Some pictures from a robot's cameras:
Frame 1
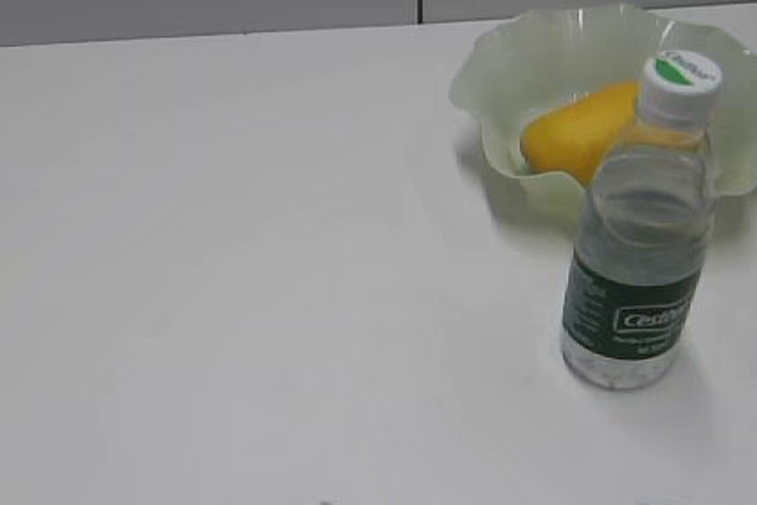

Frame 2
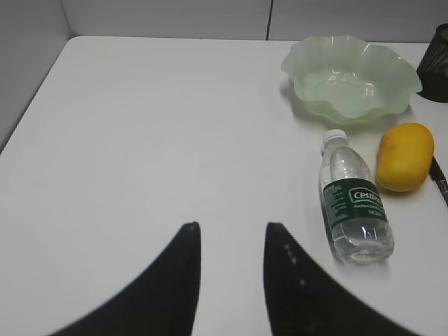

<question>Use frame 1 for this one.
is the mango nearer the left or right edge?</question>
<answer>right</answer>
